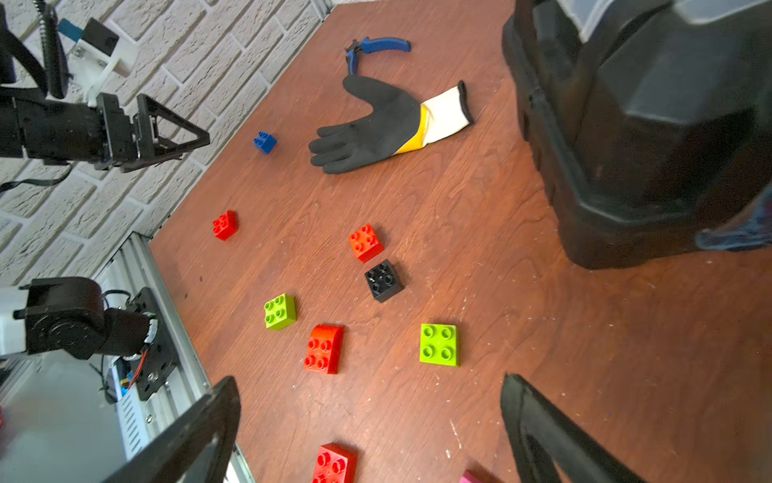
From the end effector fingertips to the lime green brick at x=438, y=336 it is 0.163 meters.
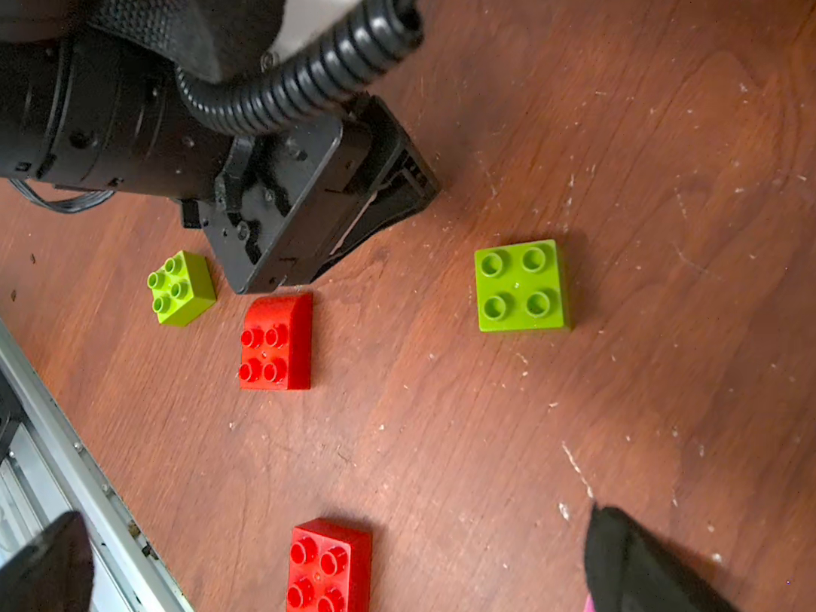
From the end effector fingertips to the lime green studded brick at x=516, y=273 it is 0.129 meters.
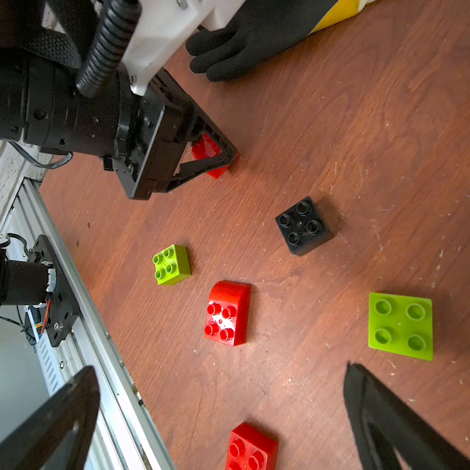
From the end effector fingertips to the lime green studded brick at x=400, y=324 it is 0.118 meters.
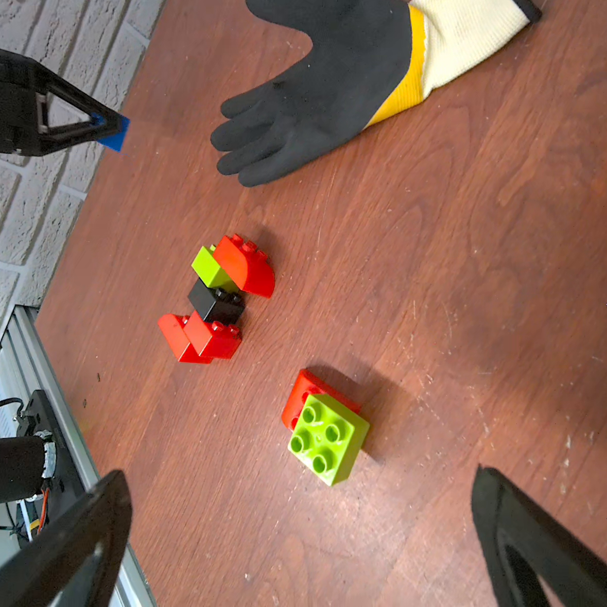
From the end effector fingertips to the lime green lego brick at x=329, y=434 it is 0.087 meters.
